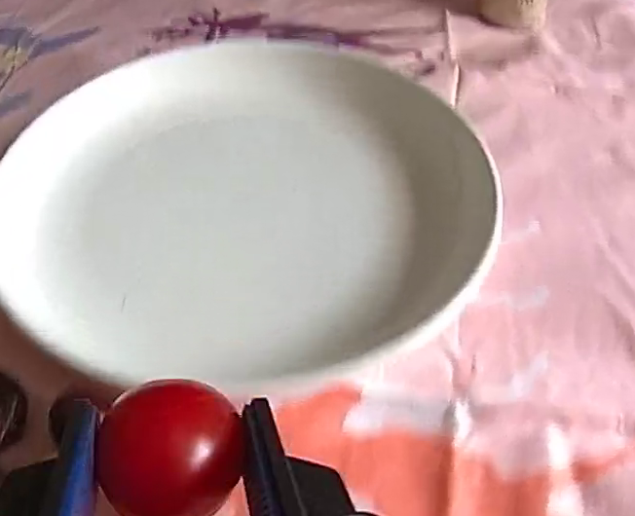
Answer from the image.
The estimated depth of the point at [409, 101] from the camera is 33.6 cm.
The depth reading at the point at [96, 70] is 40.6 cm.
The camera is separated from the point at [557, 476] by 21.0 cm.
